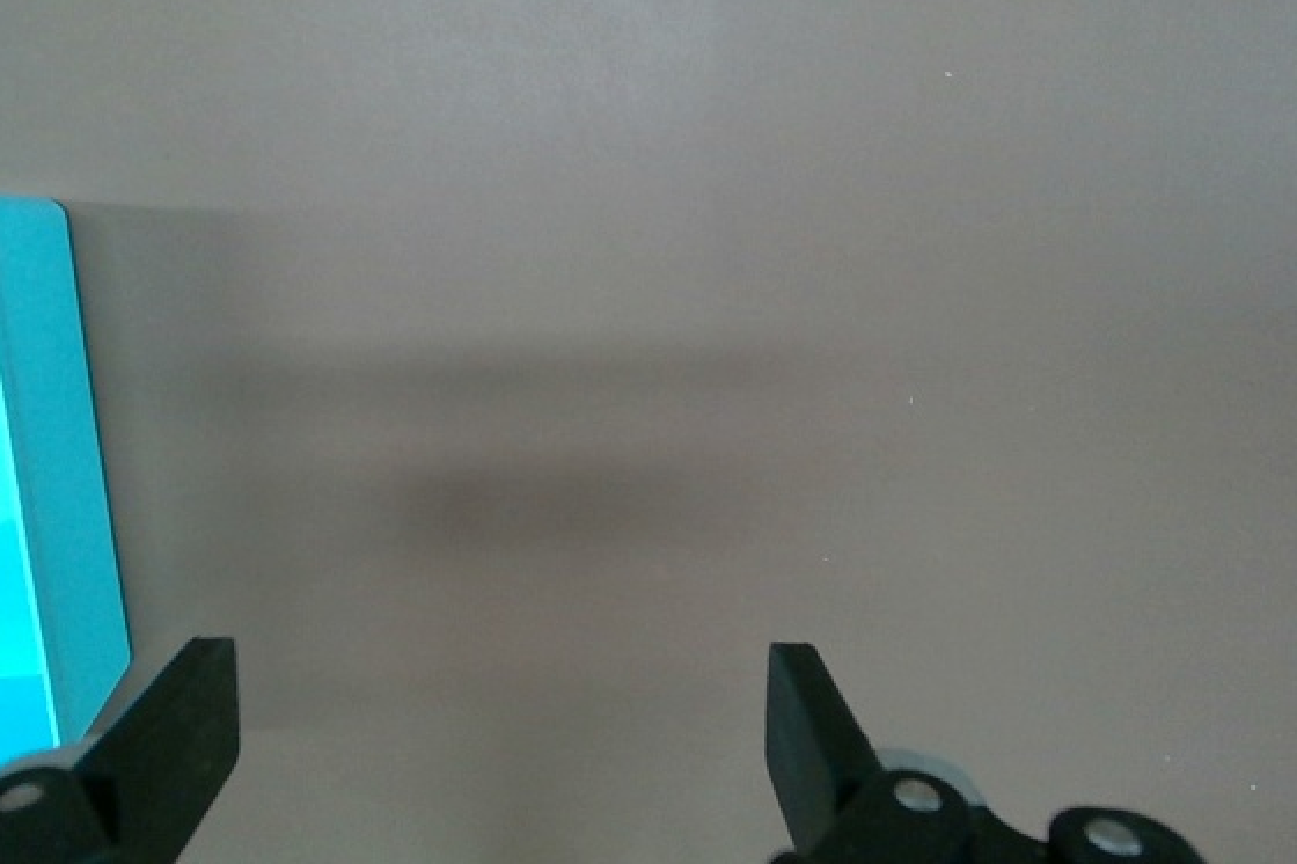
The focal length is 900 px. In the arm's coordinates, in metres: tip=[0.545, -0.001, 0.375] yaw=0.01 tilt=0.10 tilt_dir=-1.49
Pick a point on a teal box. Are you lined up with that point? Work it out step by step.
Teal box: pixel (49, 473)
Where the gripper would land: (541, 302)
Gap right in the image ≈ -0.266 m
Gap up in the image ≈ -0.077 m
Image right, in the arm's axes = (cos(yaw), sin(yaw)) = (cos(0.01), sin(0.01)) = (1.000, 0.010)
Image up, in the arm's axes = (-sin(yaw), cos(yaw)) = (-0.010, 1.000)
Move = gap right * image right + gap up * image up = -0.266 * (1.000, 0.010) + (-0.077) * (-0.010, 1.000) = (-0.265, -0.080) m
New position = tip + move = (0.545, -0.001) + (-0.265, -0.080) = (0.280, -0.081) m
Distance to move = sqrt((-0.265)^2 + (-0.080)^2) = 0.277 m
Lined up (within 0.02 m)? 0.277 >= 0.02, so no
